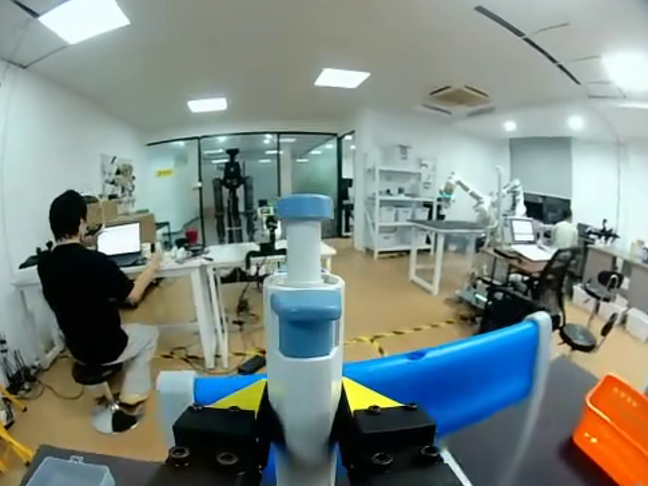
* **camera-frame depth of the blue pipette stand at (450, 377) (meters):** 0.16
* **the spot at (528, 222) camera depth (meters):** 1.86
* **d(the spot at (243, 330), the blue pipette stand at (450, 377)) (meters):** 2.25
